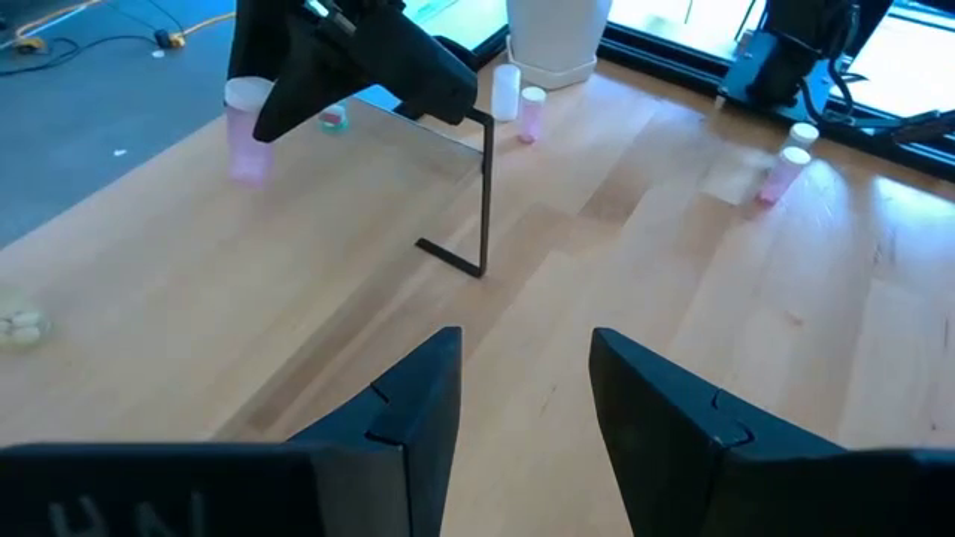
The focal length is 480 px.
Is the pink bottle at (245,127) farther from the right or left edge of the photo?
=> right
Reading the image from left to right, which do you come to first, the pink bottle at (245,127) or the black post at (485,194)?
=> the pink bottle
